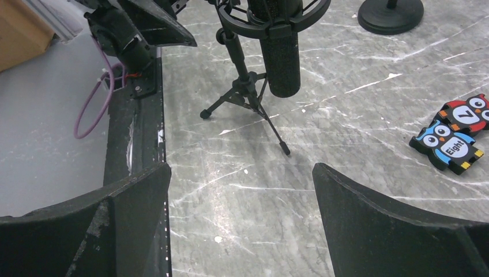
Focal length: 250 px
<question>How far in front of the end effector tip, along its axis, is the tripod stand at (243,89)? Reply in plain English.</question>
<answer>217 millimeters in the pointing direction.</answer>
